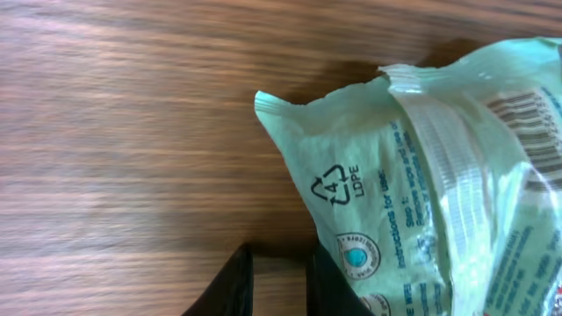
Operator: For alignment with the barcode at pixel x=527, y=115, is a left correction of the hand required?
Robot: nope
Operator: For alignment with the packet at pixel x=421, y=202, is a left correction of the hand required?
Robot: nope
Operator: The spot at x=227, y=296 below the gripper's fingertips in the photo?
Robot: yep
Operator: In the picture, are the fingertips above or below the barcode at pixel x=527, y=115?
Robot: below
